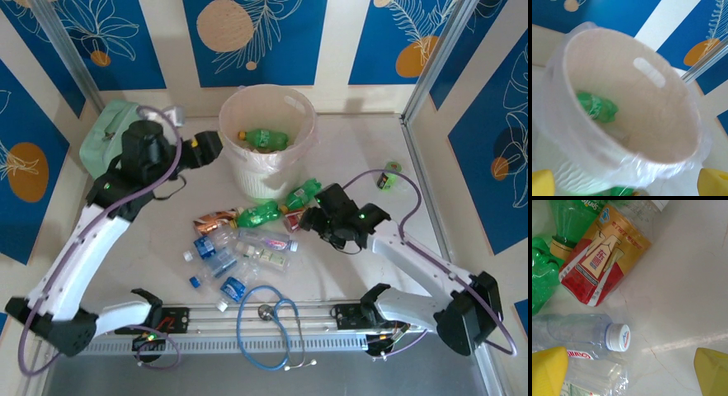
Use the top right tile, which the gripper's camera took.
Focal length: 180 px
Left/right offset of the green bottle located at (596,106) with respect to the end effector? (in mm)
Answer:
The left-right offset of the green bottle located at (596,106) with respect to the end effector is 63 mm to the left.
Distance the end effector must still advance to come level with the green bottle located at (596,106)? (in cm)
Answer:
The forward offset of the green bottle located at (596,106) from the gripper's fingertips along the tool axis is 30.3 cm.
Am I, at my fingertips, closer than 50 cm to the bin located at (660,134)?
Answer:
yes
